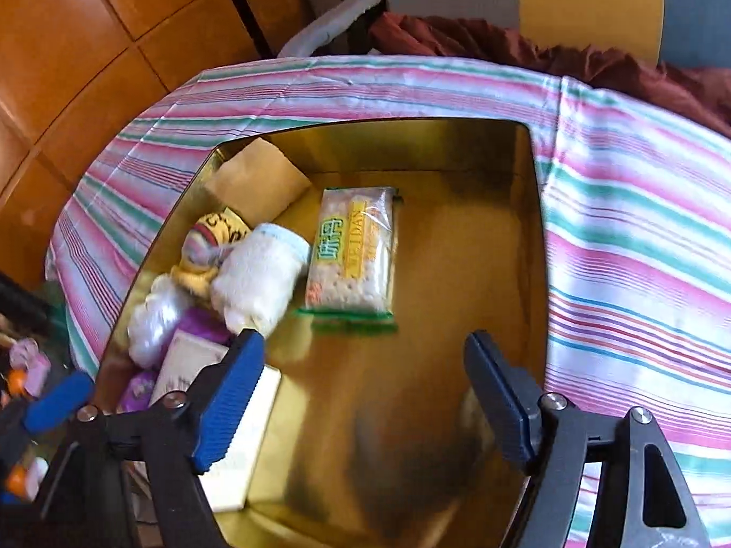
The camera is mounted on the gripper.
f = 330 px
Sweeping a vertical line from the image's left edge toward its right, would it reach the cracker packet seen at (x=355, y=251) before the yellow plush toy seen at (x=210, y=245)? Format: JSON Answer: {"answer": "no"}
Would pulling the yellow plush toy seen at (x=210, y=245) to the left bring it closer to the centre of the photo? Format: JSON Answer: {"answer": "no"}
